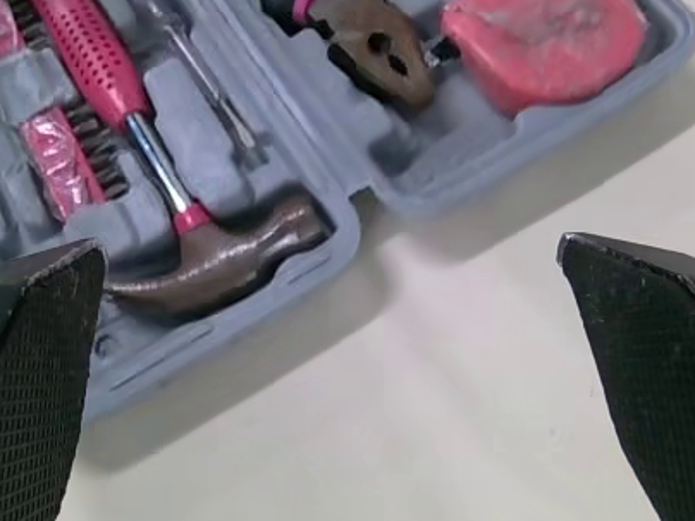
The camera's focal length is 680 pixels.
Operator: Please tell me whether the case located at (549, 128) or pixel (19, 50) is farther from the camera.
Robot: pixel (19, 50)
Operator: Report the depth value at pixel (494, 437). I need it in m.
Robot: 0.200 m
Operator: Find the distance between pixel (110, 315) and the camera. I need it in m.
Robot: 0.212 m
